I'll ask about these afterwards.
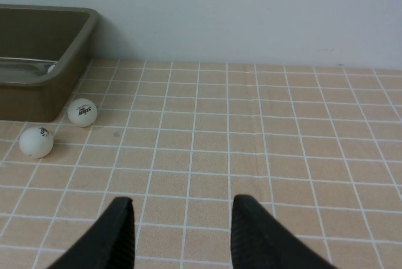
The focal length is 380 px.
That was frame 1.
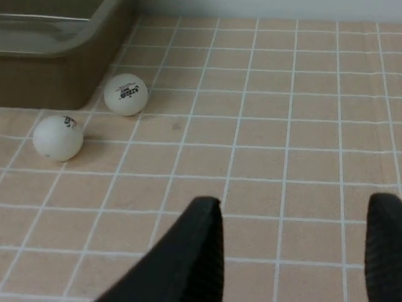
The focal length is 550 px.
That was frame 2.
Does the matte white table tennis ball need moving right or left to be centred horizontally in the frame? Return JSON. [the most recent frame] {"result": "right"}
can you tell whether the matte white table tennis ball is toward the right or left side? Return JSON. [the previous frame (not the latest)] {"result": "left"}
